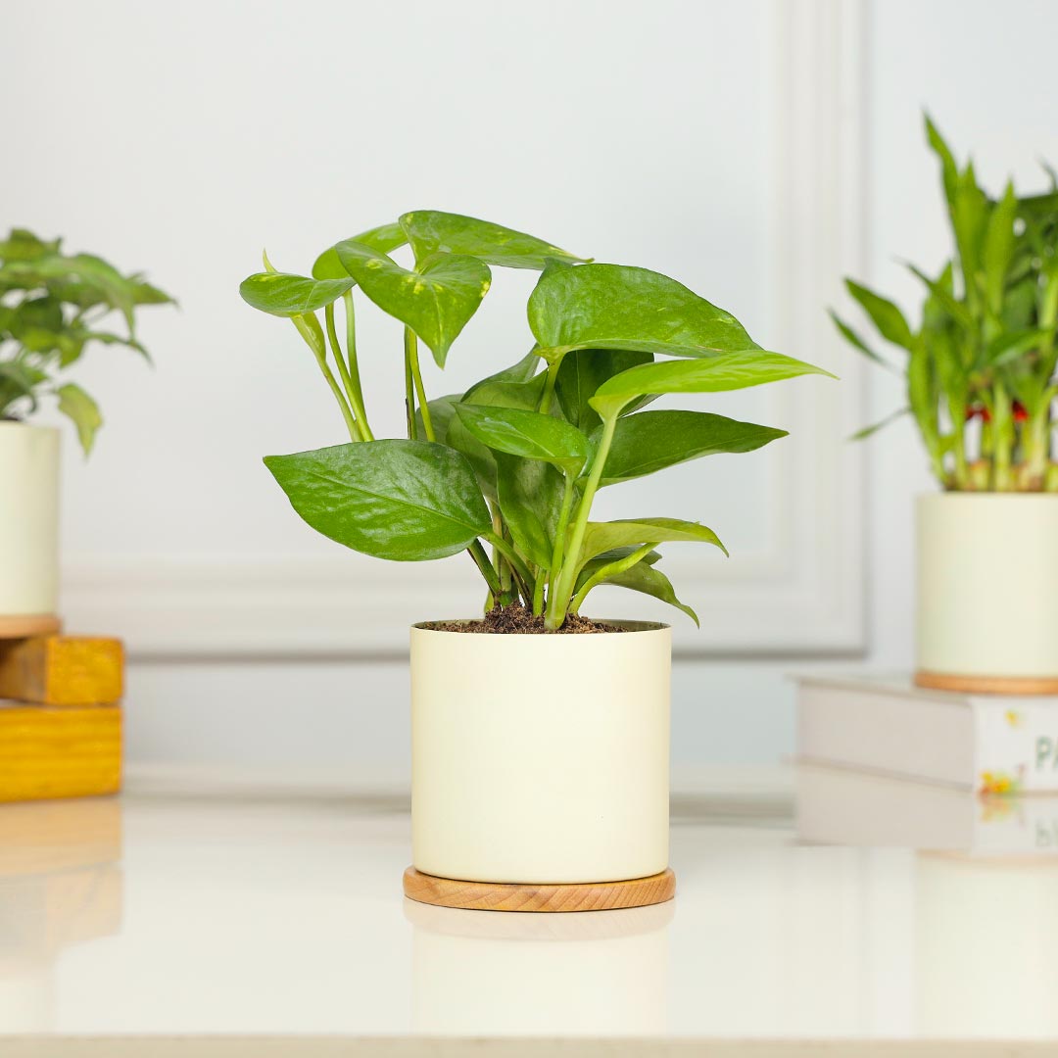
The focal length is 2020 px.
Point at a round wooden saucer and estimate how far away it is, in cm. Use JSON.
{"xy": [540, 894], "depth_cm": 80.2}
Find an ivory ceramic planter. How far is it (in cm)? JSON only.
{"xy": [541, 755], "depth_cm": 79.5}
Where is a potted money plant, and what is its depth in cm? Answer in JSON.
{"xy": [527, 533], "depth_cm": 81.1}
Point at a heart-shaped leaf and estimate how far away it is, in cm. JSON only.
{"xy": [699, 377], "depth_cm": 74.2}
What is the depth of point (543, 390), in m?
0.823
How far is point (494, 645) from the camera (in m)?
0.796
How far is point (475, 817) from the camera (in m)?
0.804
